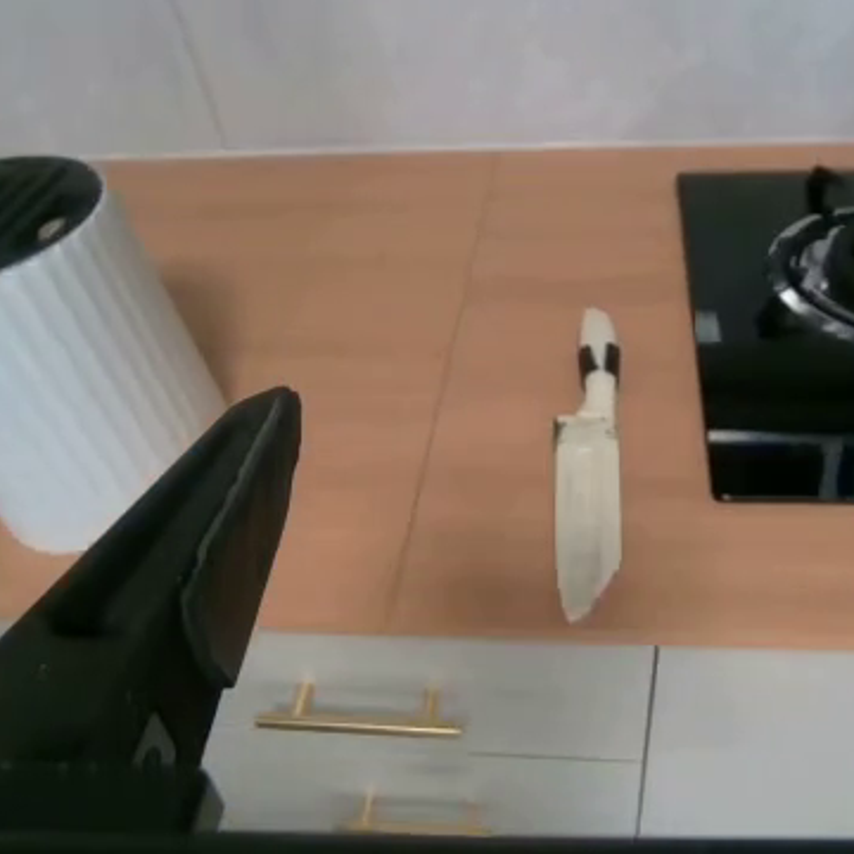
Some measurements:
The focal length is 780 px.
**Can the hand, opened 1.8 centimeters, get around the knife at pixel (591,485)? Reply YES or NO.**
NO.

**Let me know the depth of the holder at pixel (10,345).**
38.6 centimeters.

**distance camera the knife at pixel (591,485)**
45.0 centimeters.

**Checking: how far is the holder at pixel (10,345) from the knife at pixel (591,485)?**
31.1 centimeters.

